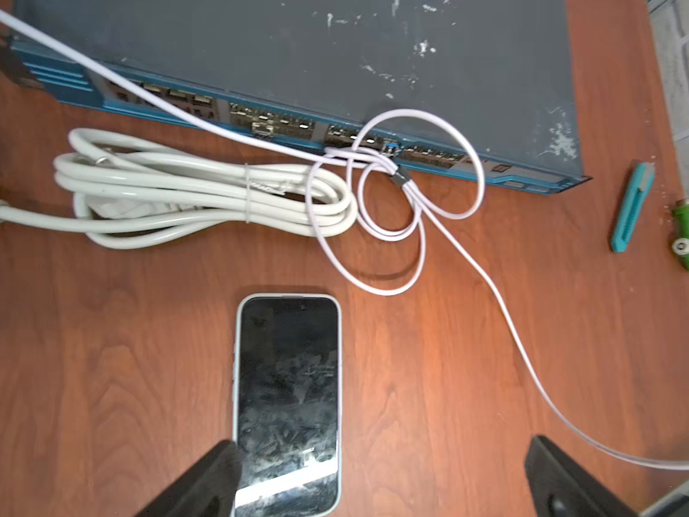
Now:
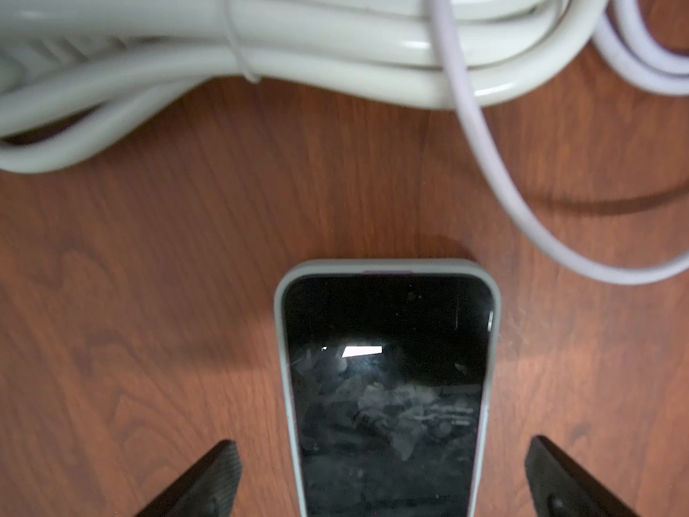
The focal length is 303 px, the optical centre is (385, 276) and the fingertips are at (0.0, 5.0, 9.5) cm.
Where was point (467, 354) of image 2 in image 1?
[329, 336]
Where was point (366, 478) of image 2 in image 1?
[277, 420]
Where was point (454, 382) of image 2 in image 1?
[324, 351]
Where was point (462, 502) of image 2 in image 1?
[333, 436]
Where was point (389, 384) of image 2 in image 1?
[292, 354]
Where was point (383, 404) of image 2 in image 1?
[289, 366]
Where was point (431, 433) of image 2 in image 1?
[314, 383]
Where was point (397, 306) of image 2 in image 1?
[296, 313]
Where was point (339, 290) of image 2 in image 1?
[269, 305]
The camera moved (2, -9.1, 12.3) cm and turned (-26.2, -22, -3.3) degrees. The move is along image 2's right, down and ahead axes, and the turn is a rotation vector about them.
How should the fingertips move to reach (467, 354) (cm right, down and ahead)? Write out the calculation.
Same point in image 1: (329, 336)
Lens distortion: small
Corrected for the turn = (329, 336) rotated by (26.2, 22, 3.3) degrees = (450, 193)
Parallax in y = 193 − 354 = -161 px
Pixels from centre = 193 − 276 = -83 px
Depth = (focal length × move down − pixels from centre × move ahead) ÷ parallax = (303 × (-9.1) − (-83) × 12.3) ÷ (-161) = (-2757.3 − (-1020.9)) ÷ (-161) = -1736.4 ÷ (-161) = 10.8 cm
Right of the camera ≈ 2.9 cm
Down from the camera ≈ 2.6 cm
Offset = (right, down, depth) − fingertips = (2.9, 2.6, 10.8) − (0.0, 5.0, 9.5) = (2.9, -2.4, 1.3) cm
Between the fingers? no
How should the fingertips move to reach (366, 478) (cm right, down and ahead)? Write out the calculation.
Same point in image 1: (277, 420)
Lens distortion: small
Corrected for the turn = (277, 420) rotated by (26.2, 22, 3.3) degrees = (400, 265)
Parallax in y = 265 − 478 = -213 px
Pixels from centre = 265 − 276 = -11 px
Depth = (focal length × move down − pixels from centre × move ahead) ÷ parallax = (303 × (-9.1) − (-11) × 12.3) ÷ (-213) = (-2757.3 − (-135.3)) ÷ (-213) = -2622 ÷ (-213) = 12.3 cm
Right of the camera ≈ -0.8 cm
Down from the camera ≈ 7.7 cm
Offset = (right, down, depth) − fingertips = (-0.8, 7.7, 12.3) − (0.0, 5.0, 9.5) = (-0.8, 2.7, 2.8) cm
Between the fingers? no
